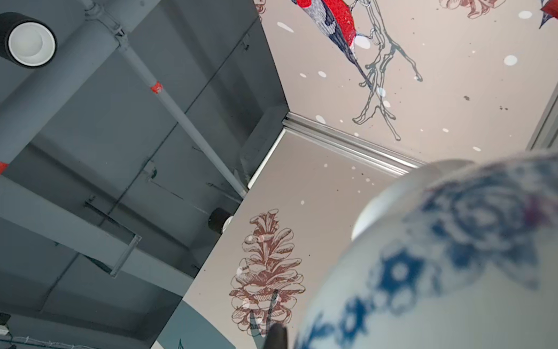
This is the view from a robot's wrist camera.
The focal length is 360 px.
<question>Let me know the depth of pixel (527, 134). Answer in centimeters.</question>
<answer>53.3 cm.</answer>
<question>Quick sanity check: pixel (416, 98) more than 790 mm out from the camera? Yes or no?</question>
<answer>No.</answer>
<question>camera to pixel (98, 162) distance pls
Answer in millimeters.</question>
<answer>2790 mm.</answer>
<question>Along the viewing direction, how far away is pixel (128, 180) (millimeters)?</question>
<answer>3070 mm.</answer>
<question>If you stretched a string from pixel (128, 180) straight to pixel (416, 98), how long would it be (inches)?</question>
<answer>112.9 in.</answer>
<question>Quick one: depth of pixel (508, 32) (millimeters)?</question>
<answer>426 mm.</answer>
